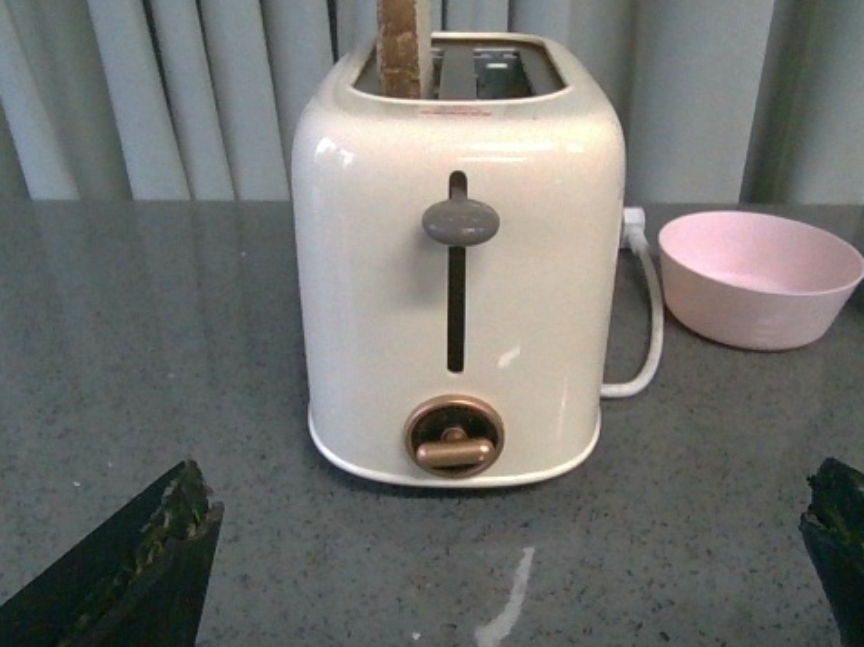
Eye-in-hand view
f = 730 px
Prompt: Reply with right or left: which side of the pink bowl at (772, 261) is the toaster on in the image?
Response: left

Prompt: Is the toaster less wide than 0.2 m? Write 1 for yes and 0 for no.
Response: 1

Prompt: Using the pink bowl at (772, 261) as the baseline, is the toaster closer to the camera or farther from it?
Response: closer

